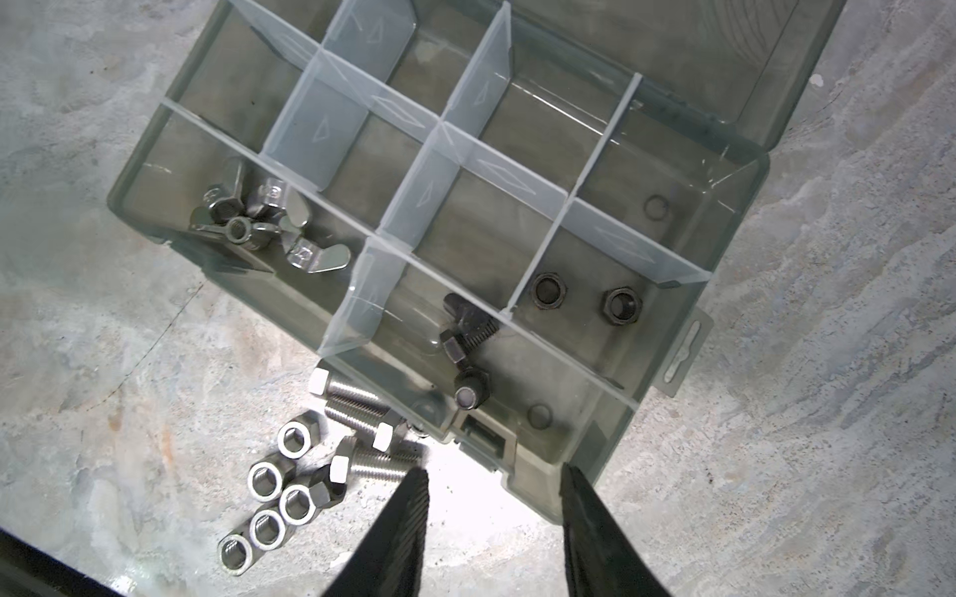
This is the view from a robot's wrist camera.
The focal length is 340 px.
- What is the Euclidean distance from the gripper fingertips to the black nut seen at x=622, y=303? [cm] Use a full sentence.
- The distance separating the black nut seen at x=622, y=303 from the fingertips is 14cm.
